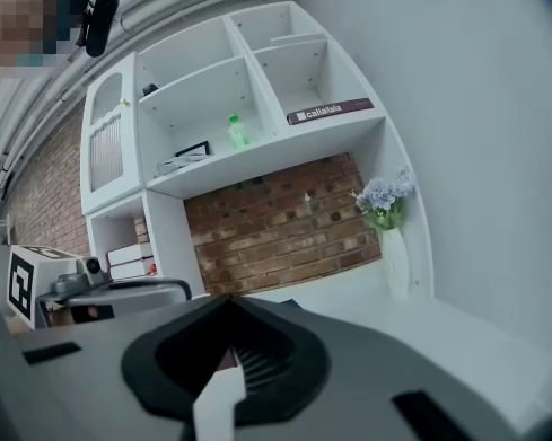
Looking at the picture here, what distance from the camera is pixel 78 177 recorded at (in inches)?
25.24

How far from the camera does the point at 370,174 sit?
572 millimetres

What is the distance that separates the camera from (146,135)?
40.9cm

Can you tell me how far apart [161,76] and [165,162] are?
0.60m

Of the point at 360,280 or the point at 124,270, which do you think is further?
the point at 360,280

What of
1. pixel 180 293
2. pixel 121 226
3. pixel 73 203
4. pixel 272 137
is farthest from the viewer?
pixel 73 203

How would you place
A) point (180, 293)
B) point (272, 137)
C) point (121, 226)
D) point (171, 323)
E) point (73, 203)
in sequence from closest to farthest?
point (171, 323) → point (180, 293) → point (272, 137) → point (121, 226) → point (73, 203)

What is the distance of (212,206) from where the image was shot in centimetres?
68.2

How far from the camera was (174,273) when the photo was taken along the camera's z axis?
1.397ft

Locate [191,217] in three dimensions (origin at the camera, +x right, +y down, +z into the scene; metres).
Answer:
(-0.366, -0.013, 0.678)

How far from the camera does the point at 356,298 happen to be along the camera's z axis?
1.826 feet

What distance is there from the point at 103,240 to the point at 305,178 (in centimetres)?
80.8

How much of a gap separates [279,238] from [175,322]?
0.63 meters

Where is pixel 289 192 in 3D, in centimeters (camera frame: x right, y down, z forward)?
(5.6, -11.4, 69.5)

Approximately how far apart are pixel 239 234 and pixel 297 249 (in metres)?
0.24

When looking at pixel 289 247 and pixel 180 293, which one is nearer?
pixel 180 293

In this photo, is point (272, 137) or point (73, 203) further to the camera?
point (73, 203)

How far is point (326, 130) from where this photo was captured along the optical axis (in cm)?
40.9

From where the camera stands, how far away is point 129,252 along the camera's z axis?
40.2 centimetres

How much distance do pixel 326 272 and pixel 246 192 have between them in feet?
1.52

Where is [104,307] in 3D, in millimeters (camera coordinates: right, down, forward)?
(-124, 70, 80)

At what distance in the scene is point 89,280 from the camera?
0.10m

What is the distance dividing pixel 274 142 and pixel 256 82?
202 mm
